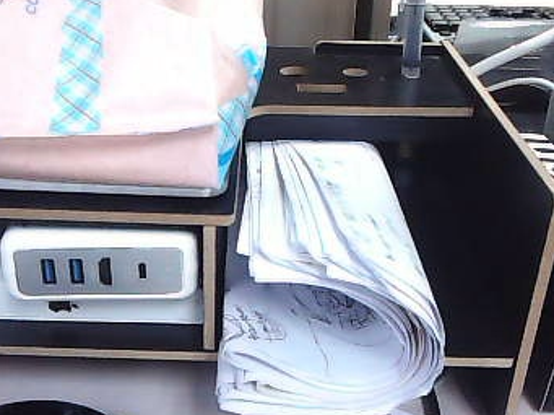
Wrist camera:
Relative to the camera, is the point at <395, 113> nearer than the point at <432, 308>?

no

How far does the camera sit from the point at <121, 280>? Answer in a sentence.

The point at <121, 280> lies at roughly 0.299 m from the camera.

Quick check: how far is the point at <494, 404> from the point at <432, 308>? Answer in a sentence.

The point at <494, 404> and the point at <432, 308> are 0.107 m apart.

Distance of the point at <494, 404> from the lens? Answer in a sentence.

The estimated depth of the point at <494, 404> from the camera is 0.347 m.

